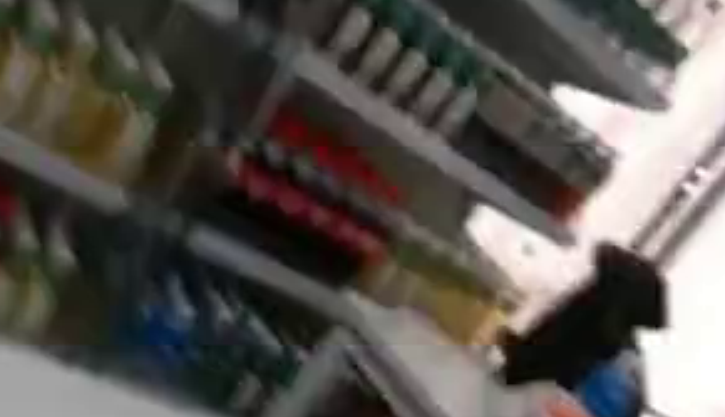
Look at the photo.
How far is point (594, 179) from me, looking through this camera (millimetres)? It's 1916 millimetres away.
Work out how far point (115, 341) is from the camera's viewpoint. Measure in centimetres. 132.1 centimetres, roughly.
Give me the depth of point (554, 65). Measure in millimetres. The camera is 1951 millimetres from point (554, 65).
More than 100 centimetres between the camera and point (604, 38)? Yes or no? Yes
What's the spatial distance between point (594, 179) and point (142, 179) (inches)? 40.5 inches
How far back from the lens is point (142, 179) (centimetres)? Depth: 135.0 centimetres.
